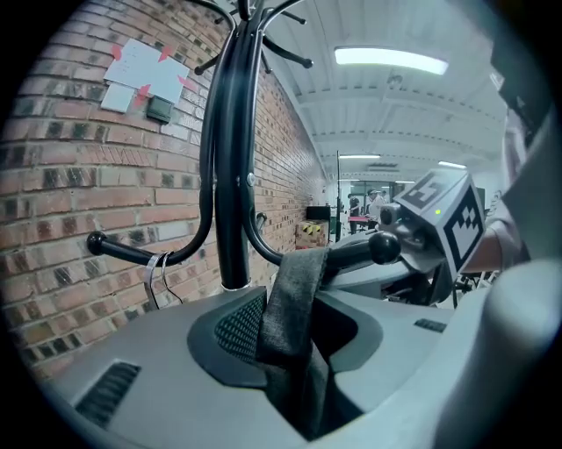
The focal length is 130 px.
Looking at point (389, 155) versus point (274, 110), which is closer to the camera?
point (274, 110)

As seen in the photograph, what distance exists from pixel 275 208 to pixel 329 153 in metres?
3.620

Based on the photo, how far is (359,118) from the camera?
2132 mm

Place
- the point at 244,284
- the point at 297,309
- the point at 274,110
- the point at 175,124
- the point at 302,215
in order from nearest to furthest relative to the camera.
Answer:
the point at 297,309 → the point at 244,284 → the point at 175,124 → the point at 274,110 → the point at 302,215

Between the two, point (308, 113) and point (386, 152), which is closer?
point (308, 113)

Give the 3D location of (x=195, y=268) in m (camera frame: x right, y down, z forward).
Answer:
(-0.360, 0.184, 0.479)

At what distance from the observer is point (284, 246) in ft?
4.647

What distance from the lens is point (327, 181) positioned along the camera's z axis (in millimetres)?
3659

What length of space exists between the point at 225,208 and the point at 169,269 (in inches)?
18.58

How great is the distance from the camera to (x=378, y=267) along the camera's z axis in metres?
0.095

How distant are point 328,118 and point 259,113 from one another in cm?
240.2

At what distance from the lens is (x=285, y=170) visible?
133.1cm

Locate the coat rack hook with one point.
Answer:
(351, 252)

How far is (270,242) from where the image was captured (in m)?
1.087

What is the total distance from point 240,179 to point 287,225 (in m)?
1.339

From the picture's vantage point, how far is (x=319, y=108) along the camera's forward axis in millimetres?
1997

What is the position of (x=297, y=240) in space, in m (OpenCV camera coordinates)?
(0.204, 0.218, 1.762)

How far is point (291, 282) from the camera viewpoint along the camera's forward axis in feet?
0.312
